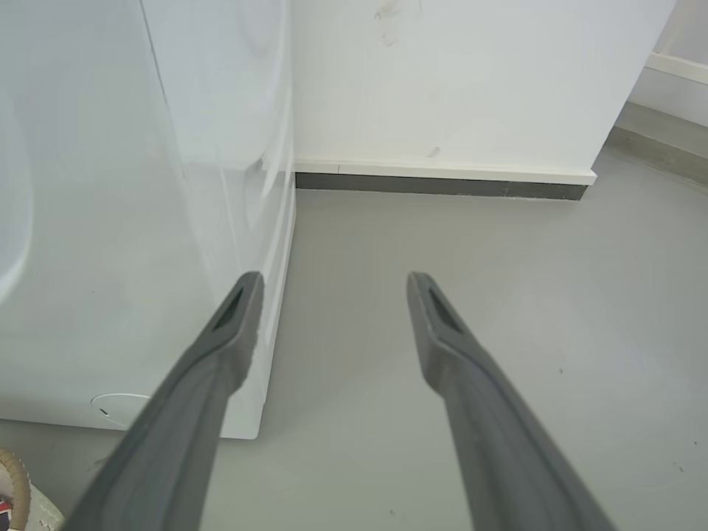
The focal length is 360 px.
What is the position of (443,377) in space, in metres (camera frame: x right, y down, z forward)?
(0.020, 0.026, 0.086)

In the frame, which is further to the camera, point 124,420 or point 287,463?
point 287,463

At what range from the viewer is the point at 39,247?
203 millimetres

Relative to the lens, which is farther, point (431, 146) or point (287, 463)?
point (431, 146)

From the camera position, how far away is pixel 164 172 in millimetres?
171

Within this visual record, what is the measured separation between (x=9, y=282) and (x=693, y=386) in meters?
0.827

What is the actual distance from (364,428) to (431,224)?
18.27 inches

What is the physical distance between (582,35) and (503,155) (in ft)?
0.804

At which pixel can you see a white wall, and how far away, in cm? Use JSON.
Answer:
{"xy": [449, 89], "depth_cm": 71.4}

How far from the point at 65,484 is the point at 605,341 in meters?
0.778

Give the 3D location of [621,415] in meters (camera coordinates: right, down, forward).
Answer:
(0.365, 0.206, 0.516)

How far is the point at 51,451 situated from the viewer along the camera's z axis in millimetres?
411

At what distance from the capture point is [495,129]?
767mm

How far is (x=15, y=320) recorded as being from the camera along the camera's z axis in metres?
0.255

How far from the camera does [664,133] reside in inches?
43.54

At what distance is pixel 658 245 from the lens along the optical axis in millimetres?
795

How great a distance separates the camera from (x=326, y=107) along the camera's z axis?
2.428 ft
